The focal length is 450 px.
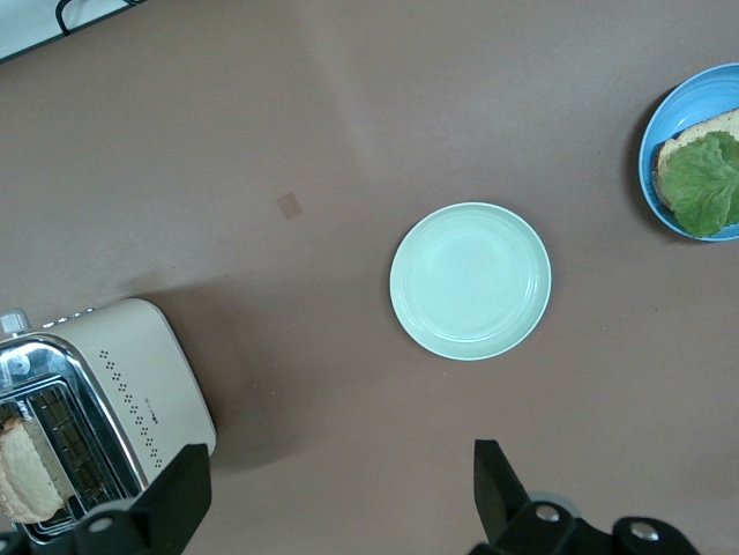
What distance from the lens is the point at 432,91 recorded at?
1.760 ft

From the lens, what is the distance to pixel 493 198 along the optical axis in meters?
0.557

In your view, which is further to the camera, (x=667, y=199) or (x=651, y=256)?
(x=651, y=256)

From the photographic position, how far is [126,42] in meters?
0.541

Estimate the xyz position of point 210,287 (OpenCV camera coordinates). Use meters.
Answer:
(-0.216, 0.007, 0.595)

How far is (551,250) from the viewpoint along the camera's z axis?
22.28 inches

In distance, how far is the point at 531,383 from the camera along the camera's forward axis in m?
0.600

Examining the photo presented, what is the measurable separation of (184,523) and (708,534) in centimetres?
78.1

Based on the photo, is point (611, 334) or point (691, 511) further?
point (691, 511)

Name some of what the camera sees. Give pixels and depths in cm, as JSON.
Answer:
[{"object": "green lettuce leaf", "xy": [704, 185], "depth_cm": 50.6}, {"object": "mint-green plate", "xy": [471, 281], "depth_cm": 57.0}, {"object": "toaster", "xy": [139, 370], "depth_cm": 49.9}, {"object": "blue plate", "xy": [649, 162], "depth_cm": 53.4}]

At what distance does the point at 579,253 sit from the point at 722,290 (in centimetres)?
19.0

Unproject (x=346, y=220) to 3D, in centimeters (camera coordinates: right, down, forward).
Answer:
(-3.3, -7.9, 57.0)

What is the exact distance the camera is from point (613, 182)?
0.547 metres

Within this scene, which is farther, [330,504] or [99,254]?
[330,504]

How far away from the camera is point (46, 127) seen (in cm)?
56.5

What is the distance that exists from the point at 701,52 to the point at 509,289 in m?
0.348

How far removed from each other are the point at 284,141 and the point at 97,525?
1.676ft

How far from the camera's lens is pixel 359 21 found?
1.724 ft
